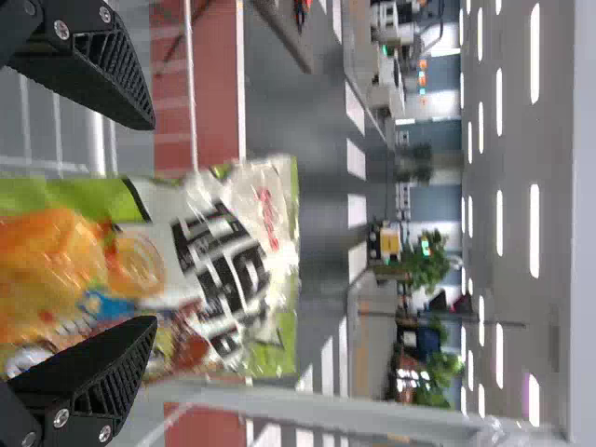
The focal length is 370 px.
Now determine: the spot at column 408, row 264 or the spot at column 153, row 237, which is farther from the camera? spot at column 408, row 264
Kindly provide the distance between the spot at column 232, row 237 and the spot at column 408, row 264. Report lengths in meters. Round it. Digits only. 6.55
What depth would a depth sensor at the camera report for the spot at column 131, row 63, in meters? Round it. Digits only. 0.13
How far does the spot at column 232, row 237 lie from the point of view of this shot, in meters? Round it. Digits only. 0.24
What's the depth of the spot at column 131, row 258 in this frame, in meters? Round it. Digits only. 0.22
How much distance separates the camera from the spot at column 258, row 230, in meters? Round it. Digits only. 0.25
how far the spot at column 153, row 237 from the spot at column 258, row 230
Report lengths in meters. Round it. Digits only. 0.07
